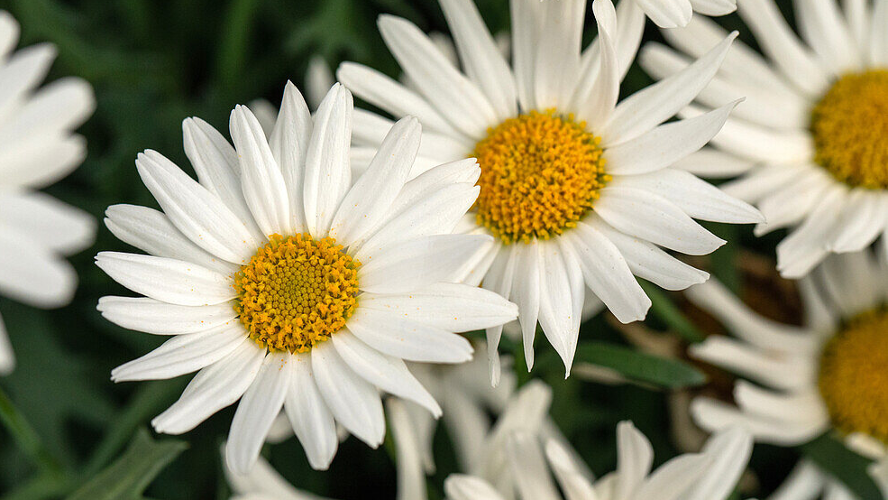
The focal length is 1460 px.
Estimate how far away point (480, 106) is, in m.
0.178
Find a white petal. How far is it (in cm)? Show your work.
Location: (326, 162)
Endpoints: (316, 235), (339, 84)
Apparent span = √((339 - 316)² + (235 - 84)²) = 153 px
True span ≈ 1.7 cm
Distance from the camera = focal length · true span / apparent span = 1460 · 1.7 / 153 = 16.2 cm
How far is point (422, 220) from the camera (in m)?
0.159
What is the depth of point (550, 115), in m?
0.175
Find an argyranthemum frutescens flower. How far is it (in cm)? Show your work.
Location: (558, 152)
Endpoints: (400, 18), (686, 286)
Apparent span = √((686 - 400)² + (286 - 18)²) = 392 px
True span ≈ 4.6 cm
Distance from the camera = focal length · true span / apparent span = 1460 · 4.6 / 392 = 17.1 cm
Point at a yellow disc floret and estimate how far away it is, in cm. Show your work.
Location: (537, 176)
Endpoints: (487, 228), (586, 127)
Apparent span = √((586 - 487)² + (228 - 127)²) = 141 px
True span ≈ 1.7 cm
Distance from the camera = focal length · true span / apparent span = 1460 · 1.7 / 141 = 17.6 cm
